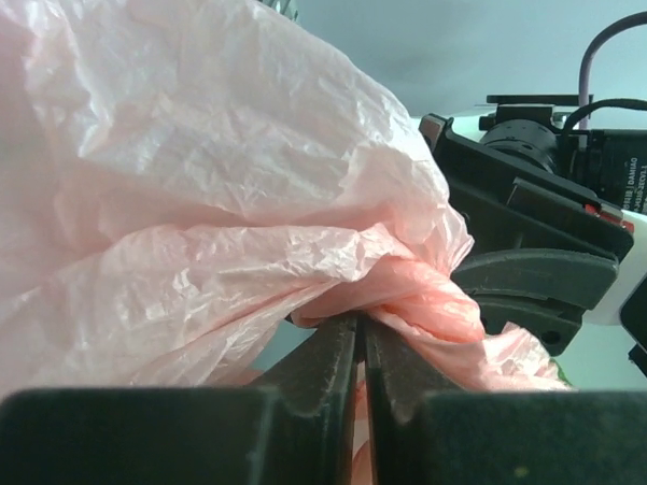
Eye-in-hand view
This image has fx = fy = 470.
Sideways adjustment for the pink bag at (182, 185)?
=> Just about 4.1 cm left.
